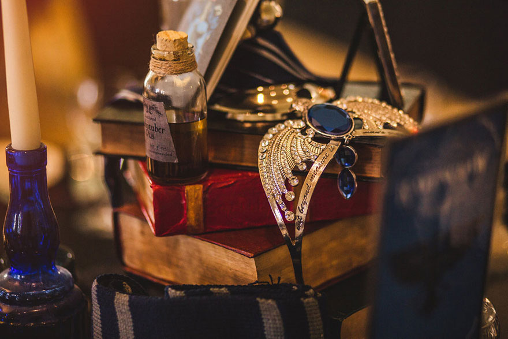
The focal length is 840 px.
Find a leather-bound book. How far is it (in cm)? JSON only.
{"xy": [242, 135], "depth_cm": 61.4}
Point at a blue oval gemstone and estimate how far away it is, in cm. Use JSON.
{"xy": [329, 119], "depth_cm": 58.1}
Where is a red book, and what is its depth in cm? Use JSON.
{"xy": [233, 202], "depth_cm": 60.7}
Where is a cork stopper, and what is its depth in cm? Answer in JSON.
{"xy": [171, 41], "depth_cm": 55.4}
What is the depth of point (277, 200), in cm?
57.3
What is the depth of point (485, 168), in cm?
47.6
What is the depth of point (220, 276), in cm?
60.2
